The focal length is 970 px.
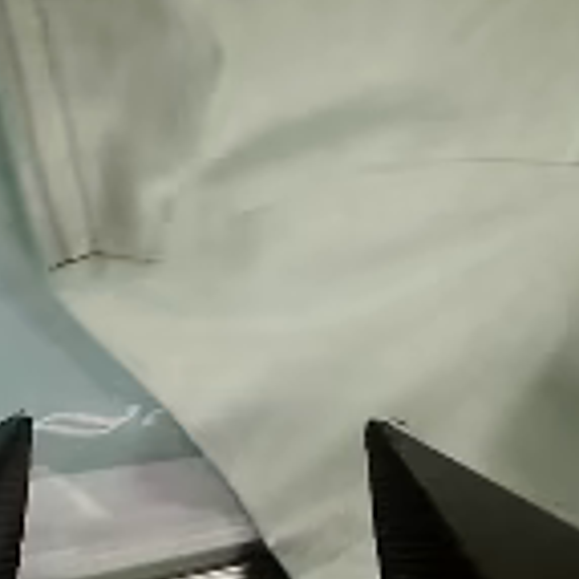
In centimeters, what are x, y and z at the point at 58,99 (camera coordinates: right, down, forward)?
(-3.9, -3.3, 16.4)

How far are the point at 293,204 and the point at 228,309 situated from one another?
0.099 feet

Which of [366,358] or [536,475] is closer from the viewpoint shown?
[366,358]

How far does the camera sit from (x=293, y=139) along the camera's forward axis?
19.9 centimetres

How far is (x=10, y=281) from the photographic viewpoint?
0.19m

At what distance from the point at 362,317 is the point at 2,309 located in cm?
9.8

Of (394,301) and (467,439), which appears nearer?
(394,301)

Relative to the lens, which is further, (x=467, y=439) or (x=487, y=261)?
(x=467, y=439)

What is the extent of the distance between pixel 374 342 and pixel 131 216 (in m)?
0.10

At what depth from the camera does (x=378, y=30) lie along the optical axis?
19.0 centimetres

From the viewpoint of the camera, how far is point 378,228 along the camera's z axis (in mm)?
231

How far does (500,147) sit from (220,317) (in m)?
0.08

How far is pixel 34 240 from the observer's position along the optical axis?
184mm

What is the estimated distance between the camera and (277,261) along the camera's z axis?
222mm

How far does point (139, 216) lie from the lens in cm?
19.2

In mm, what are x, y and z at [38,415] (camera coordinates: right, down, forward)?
(-57, 29, 217)

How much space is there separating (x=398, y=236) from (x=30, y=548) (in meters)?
0.13

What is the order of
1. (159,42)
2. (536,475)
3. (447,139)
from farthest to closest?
(536,475), (447,139), (159,42)

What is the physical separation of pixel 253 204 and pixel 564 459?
217 mm

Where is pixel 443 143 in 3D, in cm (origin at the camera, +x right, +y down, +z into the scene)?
(3.4, -3.3, 22.2)

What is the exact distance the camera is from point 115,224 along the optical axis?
190 millimetres

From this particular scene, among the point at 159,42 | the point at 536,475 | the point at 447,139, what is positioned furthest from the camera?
the point at 536,475

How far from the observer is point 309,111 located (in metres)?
0.20
